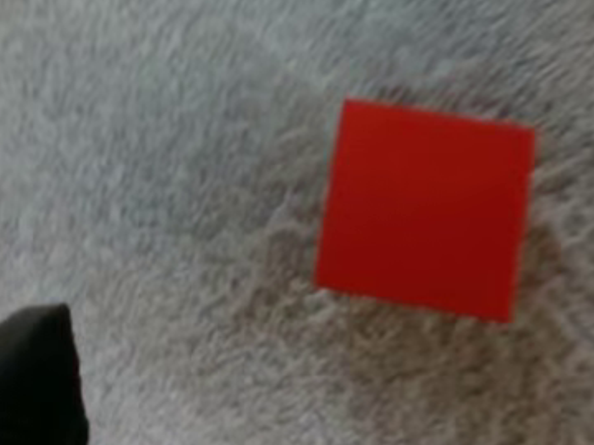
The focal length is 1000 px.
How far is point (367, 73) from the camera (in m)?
0.236
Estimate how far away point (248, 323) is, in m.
0.232
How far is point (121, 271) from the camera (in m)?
0.235
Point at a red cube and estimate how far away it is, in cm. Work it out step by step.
Pixel: (428, 196)
Edge pixels: (329, 194), (523, 225)
Apparent size = √((523 − 329)² + (225 − 194)²) = 196 px
Physical size ≈ 3.8 cm
Depth = focal length × physical size / apparent size = 1000 × 3.8 / 196 = 19.4 cm
